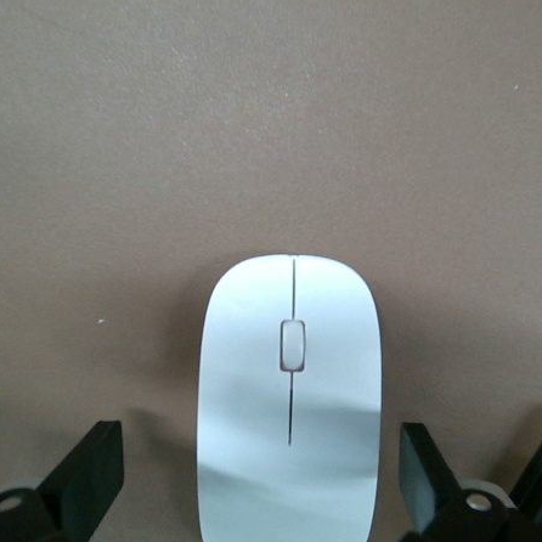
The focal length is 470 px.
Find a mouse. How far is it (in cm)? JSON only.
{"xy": [289, 362], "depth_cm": 14.6}
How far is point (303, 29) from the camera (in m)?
0.154
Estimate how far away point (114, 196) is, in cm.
15.9
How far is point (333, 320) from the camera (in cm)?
14.8
